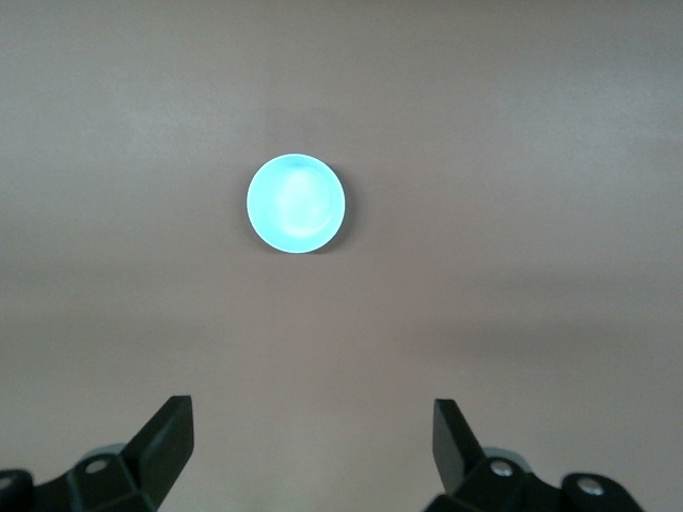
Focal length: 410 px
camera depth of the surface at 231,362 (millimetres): 590
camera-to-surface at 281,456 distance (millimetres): 616
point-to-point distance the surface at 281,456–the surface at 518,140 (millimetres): 555
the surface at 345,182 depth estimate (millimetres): 537
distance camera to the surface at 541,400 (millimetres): 584
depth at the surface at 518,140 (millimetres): 520
